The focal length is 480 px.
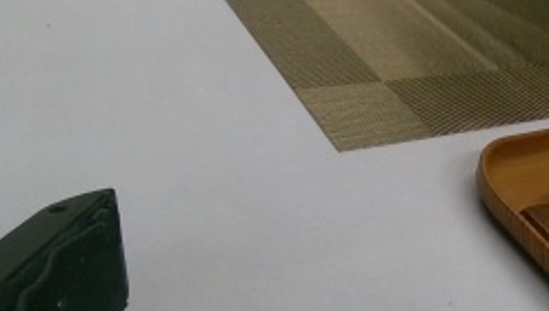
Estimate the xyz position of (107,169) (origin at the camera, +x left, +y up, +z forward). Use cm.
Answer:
(6.3, -0.6, 19.0)

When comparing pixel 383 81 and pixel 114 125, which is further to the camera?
pixel 383 81

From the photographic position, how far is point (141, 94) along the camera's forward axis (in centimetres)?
23.1

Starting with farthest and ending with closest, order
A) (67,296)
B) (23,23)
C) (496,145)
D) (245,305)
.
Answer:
(23,23) → (496,145) → (245,305) → (67,296)

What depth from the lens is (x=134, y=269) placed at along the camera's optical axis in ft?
0.514

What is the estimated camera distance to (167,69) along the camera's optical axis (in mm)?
251

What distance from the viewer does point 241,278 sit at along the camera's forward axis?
0.159 m

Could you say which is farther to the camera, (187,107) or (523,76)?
(523,76)

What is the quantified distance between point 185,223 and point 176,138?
4.8cm

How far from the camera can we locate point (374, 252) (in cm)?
17.4

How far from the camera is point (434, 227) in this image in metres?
0.186

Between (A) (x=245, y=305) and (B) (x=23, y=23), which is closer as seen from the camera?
(A) (x=245, y=305)

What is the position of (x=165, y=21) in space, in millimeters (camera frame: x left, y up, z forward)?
(62, 76, 290)

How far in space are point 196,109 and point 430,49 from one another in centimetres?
16.5

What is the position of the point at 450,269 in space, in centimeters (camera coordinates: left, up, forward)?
(-6.5, -4.2, 17.0)

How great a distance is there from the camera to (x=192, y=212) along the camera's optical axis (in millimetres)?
178

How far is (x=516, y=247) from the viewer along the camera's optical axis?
182 millimetres

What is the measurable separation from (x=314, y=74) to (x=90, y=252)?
0.202m

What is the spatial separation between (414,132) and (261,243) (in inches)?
4.23

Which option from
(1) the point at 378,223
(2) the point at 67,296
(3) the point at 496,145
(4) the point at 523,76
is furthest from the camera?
(4) the point at 523,76

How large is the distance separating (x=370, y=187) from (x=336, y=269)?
0.048 metres

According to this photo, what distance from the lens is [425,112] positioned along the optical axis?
0.251m

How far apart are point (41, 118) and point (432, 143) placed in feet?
0.573
